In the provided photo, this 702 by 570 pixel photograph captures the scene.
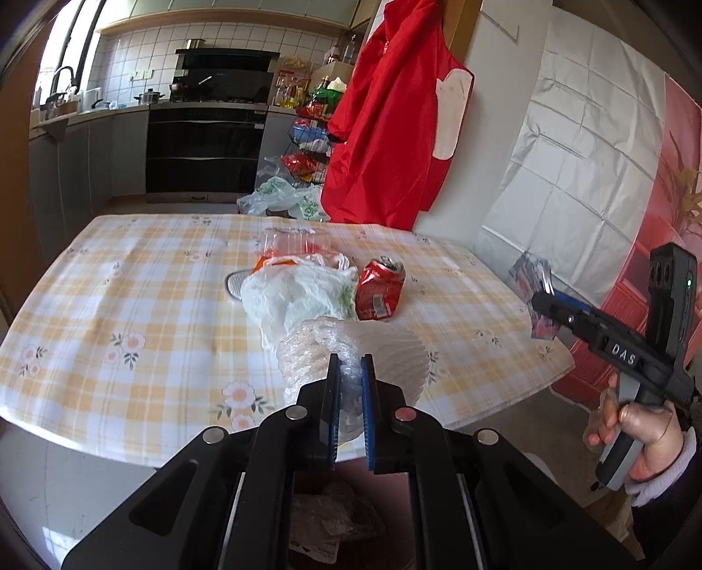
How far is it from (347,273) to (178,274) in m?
0.297

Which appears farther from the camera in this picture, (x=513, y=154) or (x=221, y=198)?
(x=221, y=198)

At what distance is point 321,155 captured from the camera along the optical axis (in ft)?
4.517

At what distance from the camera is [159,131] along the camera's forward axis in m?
1.300

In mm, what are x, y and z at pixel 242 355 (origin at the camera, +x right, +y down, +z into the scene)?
(-137, 83, 322)

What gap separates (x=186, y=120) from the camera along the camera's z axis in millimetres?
1341

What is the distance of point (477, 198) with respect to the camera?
0.833 m

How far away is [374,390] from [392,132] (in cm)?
68.8

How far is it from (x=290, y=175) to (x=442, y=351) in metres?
1.324

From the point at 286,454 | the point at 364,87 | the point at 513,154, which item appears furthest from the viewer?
the point at 513,154

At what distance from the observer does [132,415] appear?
0.202 m

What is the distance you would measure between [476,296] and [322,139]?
3.806ft

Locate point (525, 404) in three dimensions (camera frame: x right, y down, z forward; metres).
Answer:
(0.803, 0.514, 0.957)

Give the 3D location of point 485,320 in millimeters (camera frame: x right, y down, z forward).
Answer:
(304, 65, 544)

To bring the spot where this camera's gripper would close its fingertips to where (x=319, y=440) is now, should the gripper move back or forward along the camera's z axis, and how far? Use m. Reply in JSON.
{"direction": "back", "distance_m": 0.059}

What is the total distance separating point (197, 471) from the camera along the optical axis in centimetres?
4.9

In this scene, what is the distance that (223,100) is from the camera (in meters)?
1.516

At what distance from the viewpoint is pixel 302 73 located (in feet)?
5.682

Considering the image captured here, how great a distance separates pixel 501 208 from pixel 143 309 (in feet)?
3.496

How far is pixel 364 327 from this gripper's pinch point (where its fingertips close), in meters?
0.024

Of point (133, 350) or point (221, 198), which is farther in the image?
point (221, 198)

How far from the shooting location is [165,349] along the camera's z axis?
0.287 metres

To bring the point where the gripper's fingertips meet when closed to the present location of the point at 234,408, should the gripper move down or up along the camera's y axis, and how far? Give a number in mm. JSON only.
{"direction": "down", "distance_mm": 95}

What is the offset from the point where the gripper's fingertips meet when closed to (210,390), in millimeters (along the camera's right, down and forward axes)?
(-160, 80, 138)

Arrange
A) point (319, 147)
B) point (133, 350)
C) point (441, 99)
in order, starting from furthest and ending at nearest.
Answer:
point (319, 147) > point (441, 99) > point (133, 350)

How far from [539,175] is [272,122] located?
5.515 ft
